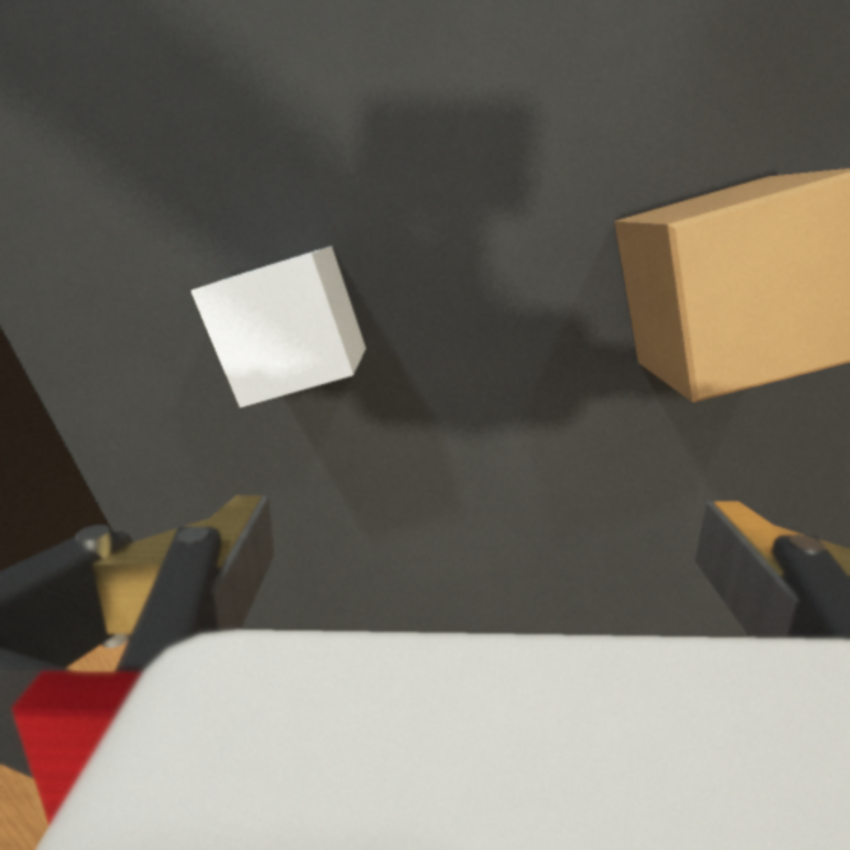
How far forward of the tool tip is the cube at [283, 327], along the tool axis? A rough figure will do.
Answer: 7 cm
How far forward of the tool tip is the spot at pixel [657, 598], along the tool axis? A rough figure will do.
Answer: 11 cm
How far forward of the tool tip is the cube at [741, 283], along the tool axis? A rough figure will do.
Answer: 6 cm
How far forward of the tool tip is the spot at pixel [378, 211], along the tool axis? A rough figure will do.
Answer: 11 cm
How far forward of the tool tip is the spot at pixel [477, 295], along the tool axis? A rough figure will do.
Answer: 11 cm
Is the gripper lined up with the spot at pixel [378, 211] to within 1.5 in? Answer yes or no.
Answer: no
